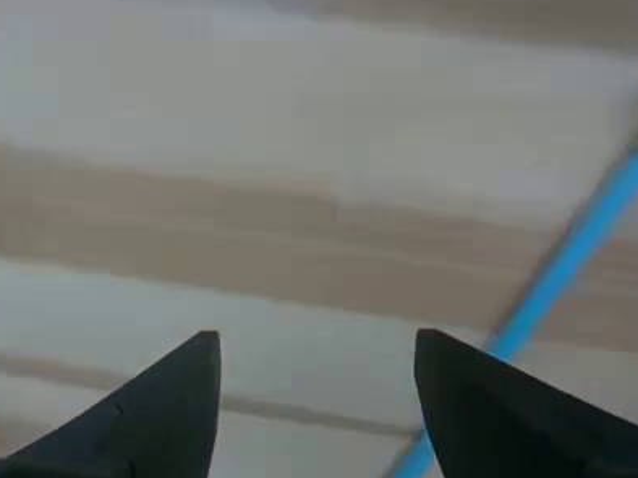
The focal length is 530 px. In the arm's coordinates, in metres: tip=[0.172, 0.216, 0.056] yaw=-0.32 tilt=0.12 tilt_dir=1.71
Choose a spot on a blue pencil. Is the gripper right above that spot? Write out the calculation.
Blue pencil: at (574, 271)
Where the gripper would land: (309, 261)
Error right in the picture ≈ 0.084 m
Error up in the picture ≈ 0.000 m
Picture right, in the arm's axes = (cos(yaw), sin(yaw)) = (cos(-0.32), sin(-0.32)) = (0.949, -0.315)
Picture up, in the arm's axes = (-sin(yaw), cos(yaw)) = (0.315, 0.949)
Move = error right * picture right + error up * picture up = 0.084 * (0.949, -0.315) + 0.000 * (0.315, 0.949) = (0.080, -0.026) m
Goal = tip + move = (0.172, 0.216) + (0.080, -0.026) = (0.252, 0.190) m
Distance to move = sqrt(0.080^2 + (-0.026)^2) = 0.084 m
Lined up (within 0.02 m)? 0.084 >= 0.02, so no
